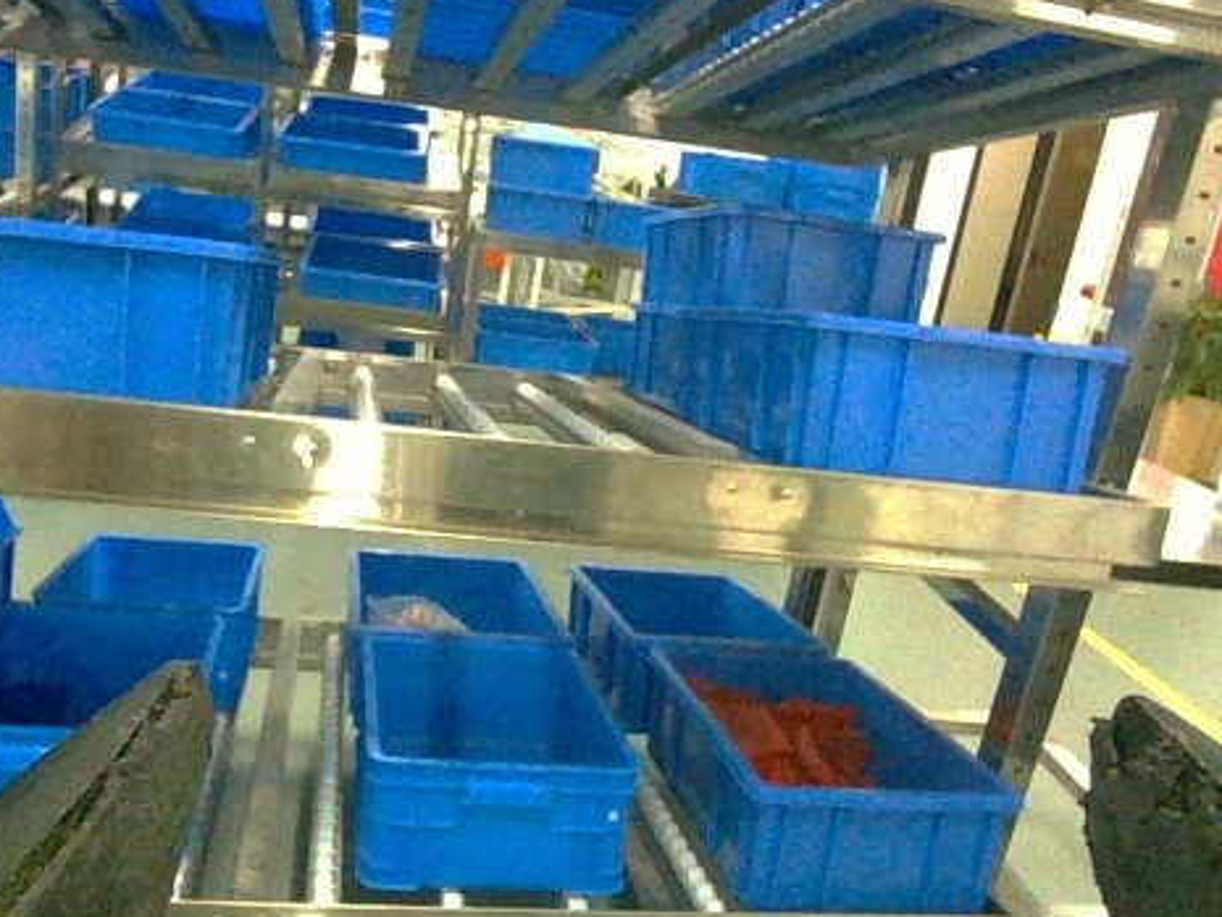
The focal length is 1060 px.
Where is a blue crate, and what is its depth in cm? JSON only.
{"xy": [915, 844], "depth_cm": 129.2}
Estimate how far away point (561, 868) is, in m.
1.27
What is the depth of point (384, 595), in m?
1.99
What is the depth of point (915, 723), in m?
1.51
